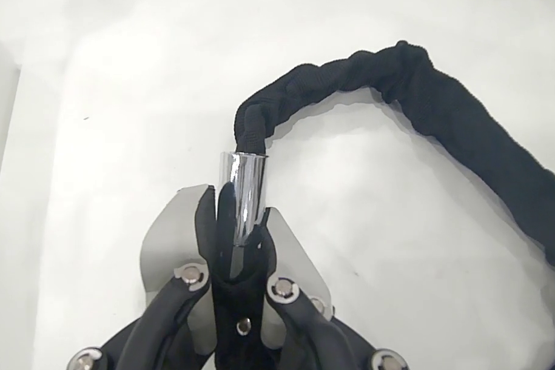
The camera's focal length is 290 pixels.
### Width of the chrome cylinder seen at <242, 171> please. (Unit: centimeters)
Close to 1.9 centimeters.

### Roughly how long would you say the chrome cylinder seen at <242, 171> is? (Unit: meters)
I'd put the chrome cylinder seen at <242, 171> at 0.050 meters.

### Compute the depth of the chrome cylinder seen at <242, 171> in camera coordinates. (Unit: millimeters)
I'd estimate 121 millimeters.

